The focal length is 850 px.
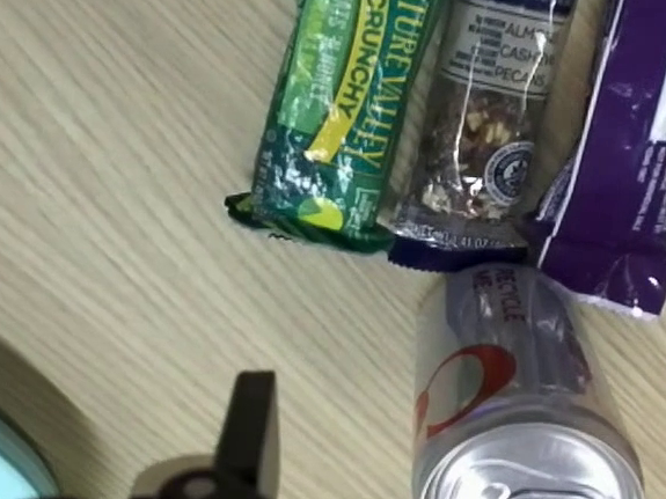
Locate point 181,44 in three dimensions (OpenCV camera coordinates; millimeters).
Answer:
(-47, -63, 271)

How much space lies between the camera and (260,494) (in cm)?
11.4

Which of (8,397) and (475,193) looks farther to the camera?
(8,397)

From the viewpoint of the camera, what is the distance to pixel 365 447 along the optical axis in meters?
0.32

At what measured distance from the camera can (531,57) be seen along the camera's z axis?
0.24m

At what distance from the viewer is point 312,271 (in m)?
0.29

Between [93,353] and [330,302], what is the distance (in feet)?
0.30

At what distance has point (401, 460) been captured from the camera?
1.035 ft

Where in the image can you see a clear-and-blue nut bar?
[495, 117]

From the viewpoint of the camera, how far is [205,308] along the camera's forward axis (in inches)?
11.86

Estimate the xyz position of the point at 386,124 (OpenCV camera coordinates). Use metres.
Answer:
(0.015, -0.035, 0.246)

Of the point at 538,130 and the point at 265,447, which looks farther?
the point at 538,130

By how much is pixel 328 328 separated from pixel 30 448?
12.8cm

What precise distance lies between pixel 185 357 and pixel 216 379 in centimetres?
1.4

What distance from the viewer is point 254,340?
30.4 cm

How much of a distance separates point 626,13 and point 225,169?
130mm

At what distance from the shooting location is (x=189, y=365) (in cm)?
30.9

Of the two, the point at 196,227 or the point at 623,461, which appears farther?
the point at 196,227
